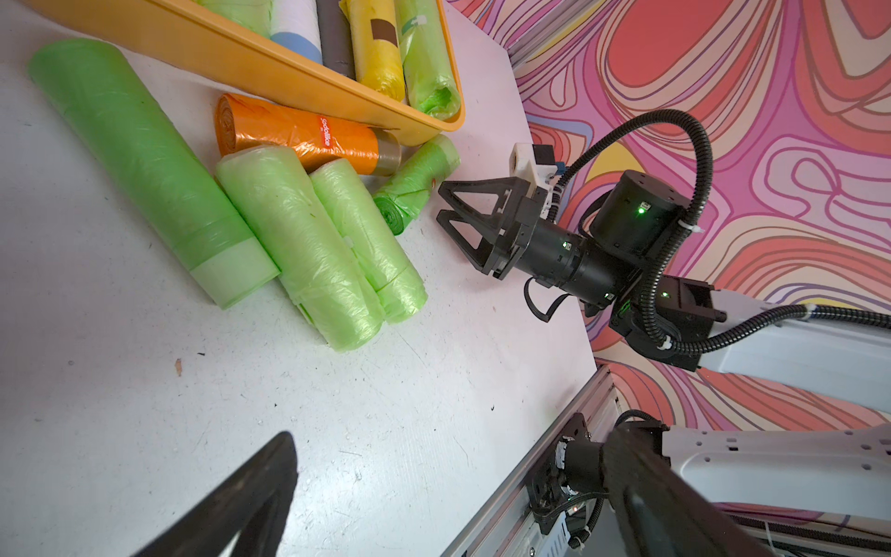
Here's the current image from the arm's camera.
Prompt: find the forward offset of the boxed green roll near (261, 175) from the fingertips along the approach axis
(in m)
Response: 0.143

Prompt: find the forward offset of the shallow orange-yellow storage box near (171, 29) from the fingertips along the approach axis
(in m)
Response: 0.164

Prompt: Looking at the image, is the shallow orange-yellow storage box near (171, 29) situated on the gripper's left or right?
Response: left

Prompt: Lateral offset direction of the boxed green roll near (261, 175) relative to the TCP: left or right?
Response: left

